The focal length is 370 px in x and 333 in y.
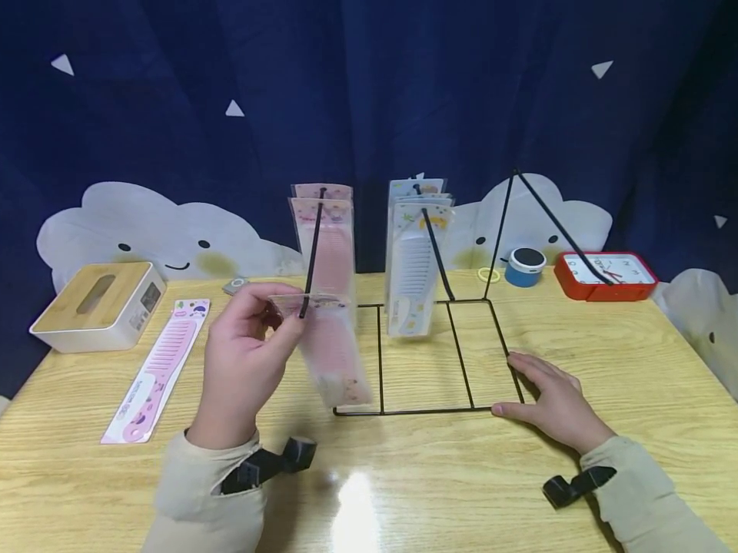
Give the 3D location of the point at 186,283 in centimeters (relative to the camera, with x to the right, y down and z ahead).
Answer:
(-34.0, 1.3, 71.0)

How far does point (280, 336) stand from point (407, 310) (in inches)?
9.29

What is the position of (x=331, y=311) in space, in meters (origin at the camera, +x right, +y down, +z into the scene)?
(-0.033, 0.034, 0.325)

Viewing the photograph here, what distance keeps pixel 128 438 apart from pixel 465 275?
1.883 feet

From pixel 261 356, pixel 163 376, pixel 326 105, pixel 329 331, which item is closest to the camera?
pixel 261 356

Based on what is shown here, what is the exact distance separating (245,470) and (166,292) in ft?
1.60

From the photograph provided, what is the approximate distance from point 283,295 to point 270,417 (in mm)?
276

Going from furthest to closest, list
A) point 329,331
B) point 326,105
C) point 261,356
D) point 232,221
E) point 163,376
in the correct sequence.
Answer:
point 232,221 > point 163,376 > point 326,105 > point 329,331 > point 261,356

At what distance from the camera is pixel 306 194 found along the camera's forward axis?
412 mm

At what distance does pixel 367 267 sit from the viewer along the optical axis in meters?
0.69

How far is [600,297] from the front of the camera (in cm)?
60.2

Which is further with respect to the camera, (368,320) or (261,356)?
(368,320)

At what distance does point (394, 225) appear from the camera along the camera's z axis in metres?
0.39

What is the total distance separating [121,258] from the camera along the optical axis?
66.6 cm

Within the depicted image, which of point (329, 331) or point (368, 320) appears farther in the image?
point (368, 320)

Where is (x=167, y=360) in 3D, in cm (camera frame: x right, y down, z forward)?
(-30.0, 14.0, 57.1)

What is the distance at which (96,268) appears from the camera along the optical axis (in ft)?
2.10

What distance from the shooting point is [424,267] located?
1.425 feet

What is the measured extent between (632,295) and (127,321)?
2.692 feet

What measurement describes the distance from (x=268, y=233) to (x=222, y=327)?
36.1 centimetres

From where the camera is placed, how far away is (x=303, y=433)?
47.9 cm

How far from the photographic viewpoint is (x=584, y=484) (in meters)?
0.38
